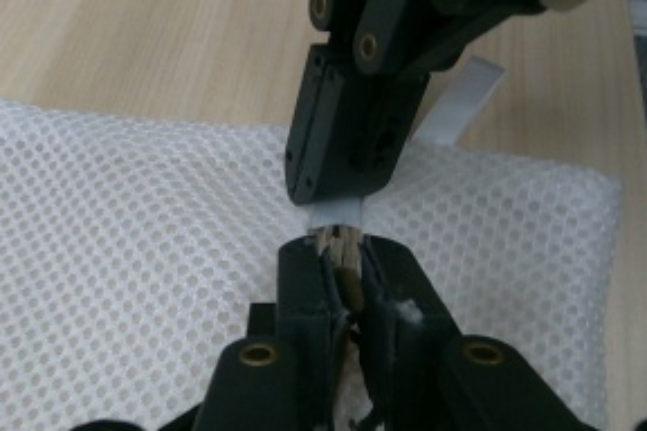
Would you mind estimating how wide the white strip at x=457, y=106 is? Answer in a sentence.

A grasp on the white strip at x=457, y=106 requires a jaw opening of about 10 mm.

